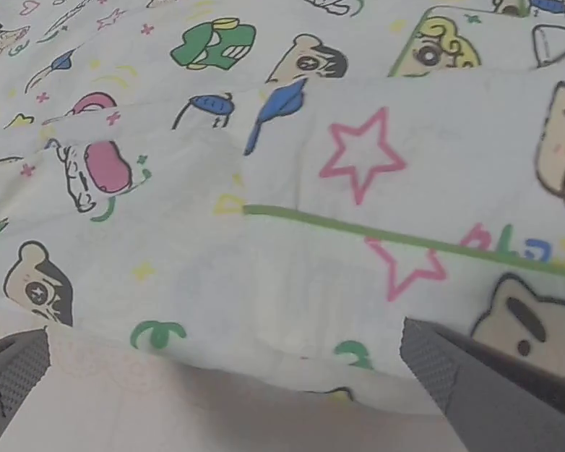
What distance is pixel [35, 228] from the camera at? Looking through the camera, pixel [35, 228] is about 0.14 meters away.
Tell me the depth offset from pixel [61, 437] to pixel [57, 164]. The depth offset of pixel [57, 164] relative to pixel [61, 437] is 0.03 meters.
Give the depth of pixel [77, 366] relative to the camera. Measured from the camera, pixel [77, 366] is 0.14 meters away.
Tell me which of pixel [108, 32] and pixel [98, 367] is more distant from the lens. From the camera's viewpoint, the farther of pixel [108, 32] and pixel [98, 367] is pixel [108, 32].
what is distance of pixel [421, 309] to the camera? Pixel [421, 309] is at a depth of 0.11 meters.
